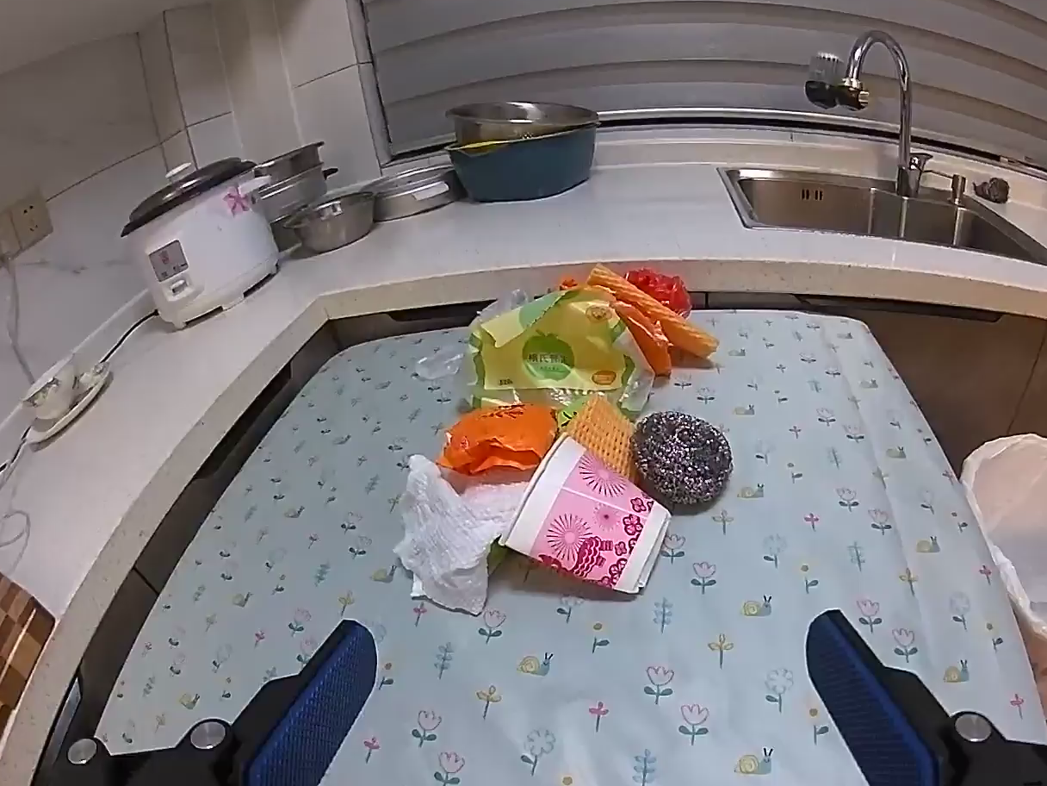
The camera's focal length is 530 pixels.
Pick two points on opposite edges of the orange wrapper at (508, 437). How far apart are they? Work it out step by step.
Real span ≈ 7.2 cm
Opposite edges: (447, 443), (555, 434)
Apparent span = √((555 − 447)² + (443 − 434)²) = 108 px
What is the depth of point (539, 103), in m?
0.842
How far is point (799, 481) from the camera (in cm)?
37.3
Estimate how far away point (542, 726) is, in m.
0.263
